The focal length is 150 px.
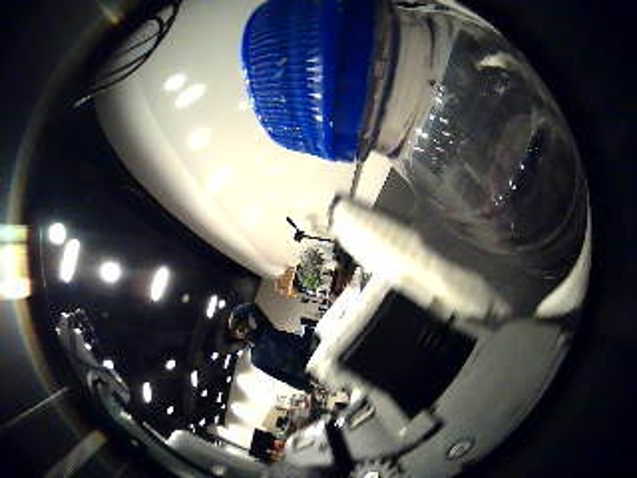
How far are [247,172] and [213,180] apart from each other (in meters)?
0.43

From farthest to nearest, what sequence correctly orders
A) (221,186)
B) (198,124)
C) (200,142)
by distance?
(221,186)
(200,142)
(198,124)

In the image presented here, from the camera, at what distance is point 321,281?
4.924 ft

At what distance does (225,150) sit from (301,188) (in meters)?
0.53

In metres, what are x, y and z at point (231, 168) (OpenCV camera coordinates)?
(-0.578, -0.450, 0.895)

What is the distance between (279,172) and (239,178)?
0.35 meters

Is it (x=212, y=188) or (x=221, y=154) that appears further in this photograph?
(x=212, y=188)

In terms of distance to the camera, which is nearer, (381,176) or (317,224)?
(381,176)

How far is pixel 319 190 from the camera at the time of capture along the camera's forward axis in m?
0.90

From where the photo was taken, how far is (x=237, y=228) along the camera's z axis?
1836 millimetres

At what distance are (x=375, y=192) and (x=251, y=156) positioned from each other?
722mm

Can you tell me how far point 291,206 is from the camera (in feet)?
3.70

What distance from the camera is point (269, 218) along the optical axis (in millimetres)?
1381

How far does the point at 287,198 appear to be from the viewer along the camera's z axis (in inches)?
41.36

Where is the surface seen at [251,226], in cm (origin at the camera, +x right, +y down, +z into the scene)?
(-74.9, -10.6, 165.3)

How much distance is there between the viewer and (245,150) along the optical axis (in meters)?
0.74

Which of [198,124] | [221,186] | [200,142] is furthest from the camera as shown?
[221,186]

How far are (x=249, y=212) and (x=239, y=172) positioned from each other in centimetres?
52.4

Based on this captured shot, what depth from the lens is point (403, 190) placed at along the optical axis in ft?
1.47

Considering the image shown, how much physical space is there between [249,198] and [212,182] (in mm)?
374

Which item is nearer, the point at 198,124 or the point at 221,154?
the point at 198,124

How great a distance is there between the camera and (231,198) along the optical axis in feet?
4.08

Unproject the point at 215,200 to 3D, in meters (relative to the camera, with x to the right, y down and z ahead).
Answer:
(-1.031, -0.356, 1.353)
